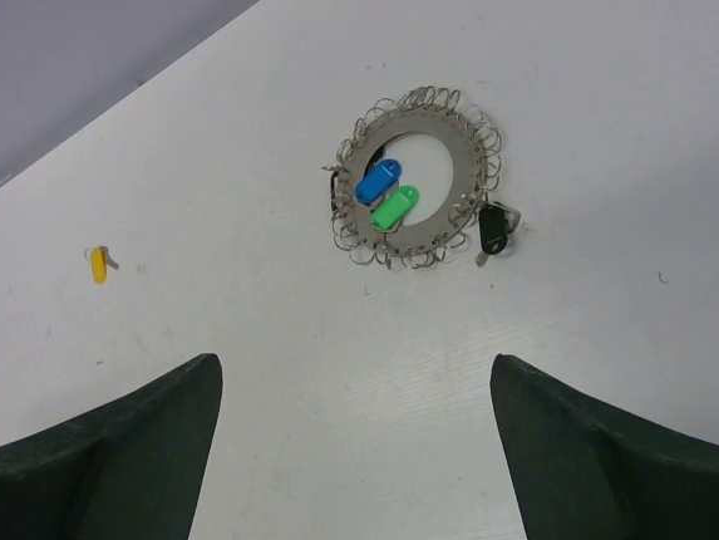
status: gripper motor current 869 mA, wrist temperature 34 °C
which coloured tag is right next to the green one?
the blue tag is right next to the green one.

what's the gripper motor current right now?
the gripper motor current is 869 mA.

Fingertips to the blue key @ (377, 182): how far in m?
About 0.322 metres.

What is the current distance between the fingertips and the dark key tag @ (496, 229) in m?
About 0.267 metres.

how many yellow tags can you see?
there's just one yellow tag.

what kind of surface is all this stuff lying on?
a plain white tabletop

